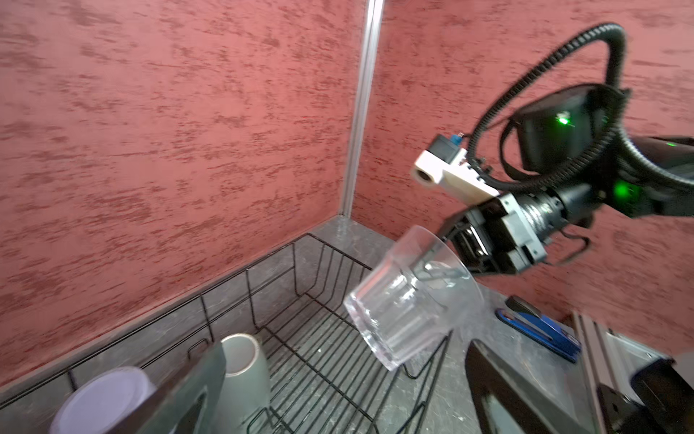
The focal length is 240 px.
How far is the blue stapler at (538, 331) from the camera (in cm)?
50.8
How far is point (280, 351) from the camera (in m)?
0.43
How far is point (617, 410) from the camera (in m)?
0.42
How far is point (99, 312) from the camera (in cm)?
41.2
